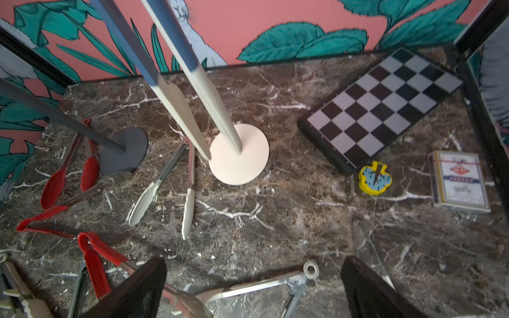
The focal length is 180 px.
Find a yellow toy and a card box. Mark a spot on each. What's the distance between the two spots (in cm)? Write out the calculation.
Yellow toy: pixel (374, 179), depth ≈ 31.4 cm
Card box: pixel (457, 181), depth ≈ 28.6 cm
Difference in the image plane ≈ 11.6 cm
Depth difference = 31.4 - 28.6 = 2.8 cm
Total distance = √(difference in the image plane² + depth difference²) = √(11.6² + 2.8²) = 11.9 cm
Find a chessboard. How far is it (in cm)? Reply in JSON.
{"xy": [380, 104], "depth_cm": 34.6}
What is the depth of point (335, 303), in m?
0.28
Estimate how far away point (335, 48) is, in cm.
47.0
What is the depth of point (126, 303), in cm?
6.7
